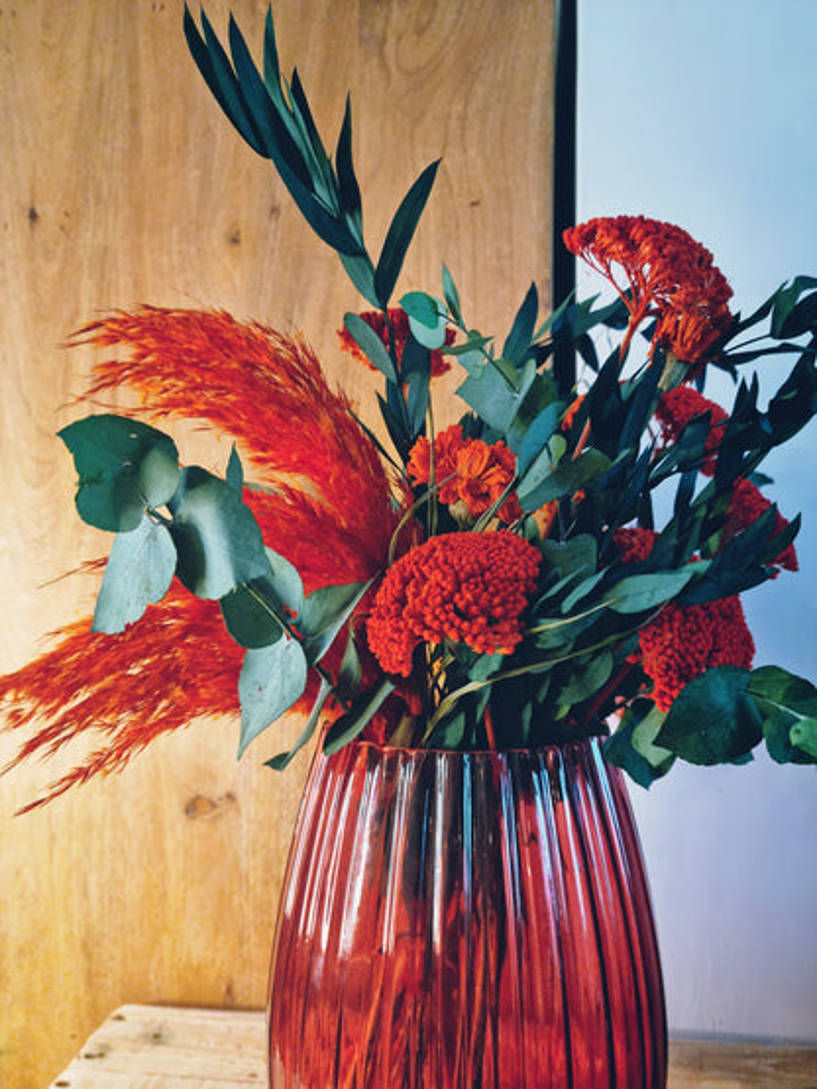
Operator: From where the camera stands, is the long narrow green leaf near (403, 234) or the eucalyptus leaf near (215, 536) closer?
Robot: The eucalyptus leaf.
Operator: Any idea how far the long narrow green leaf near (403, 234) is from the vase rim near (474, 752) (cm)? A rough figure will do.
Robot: 25 cm.
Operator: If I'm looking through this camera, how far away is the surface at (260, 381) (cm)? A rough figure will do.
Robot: 63 cm.
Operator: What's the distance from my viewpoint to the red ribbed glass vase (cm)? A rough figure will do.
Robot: 62 cm.
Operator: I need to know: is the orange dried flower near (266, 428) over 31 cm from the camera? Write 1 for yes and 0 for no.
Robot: 1
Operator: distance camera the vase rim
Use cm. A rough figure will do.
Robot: 63 cm.
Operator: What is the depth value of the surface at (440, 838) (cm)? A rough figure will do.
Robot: 63 cm.
